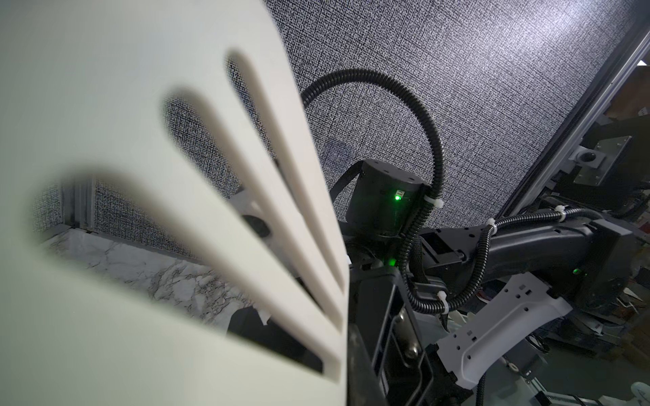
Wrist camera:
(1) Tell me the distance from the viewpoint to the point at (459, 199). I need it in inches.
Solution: 23.9 in
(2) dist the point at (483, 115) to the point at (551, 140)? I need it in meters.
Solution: 0.204 m
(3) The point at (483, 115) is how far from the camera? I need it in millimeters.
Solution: 526 mm
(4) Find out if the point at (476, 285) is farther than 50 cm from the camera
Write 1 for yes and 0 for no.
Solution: 0
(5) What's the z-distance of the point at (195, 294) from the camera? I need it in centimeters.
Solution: 46.5 cm
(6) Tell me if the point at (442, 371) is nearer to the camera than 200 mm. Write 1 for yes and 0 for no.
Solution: 0
